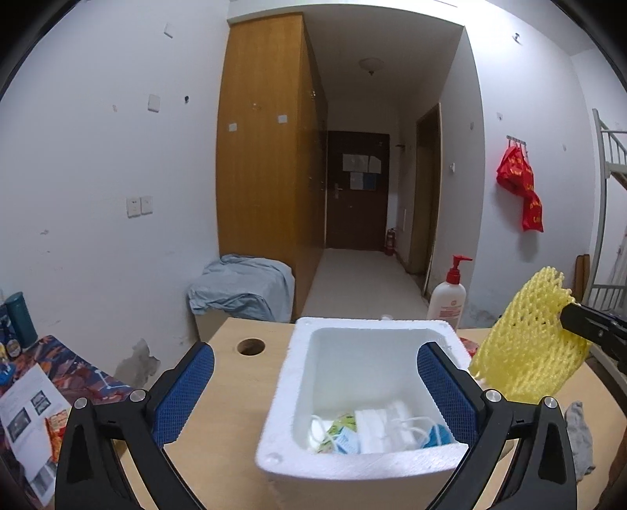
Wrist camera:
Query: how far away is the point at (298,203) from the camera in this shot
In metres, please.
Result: 1.7 m
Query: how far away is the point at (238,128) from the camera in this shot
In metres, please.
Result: 1.4 m
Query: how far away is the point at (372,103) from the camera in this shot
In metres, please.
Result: 3.2 m
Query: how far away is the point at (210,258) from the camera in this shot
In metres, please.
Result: 1.6 m
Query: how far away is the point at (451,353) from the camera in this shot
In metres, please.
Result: 0.2 m
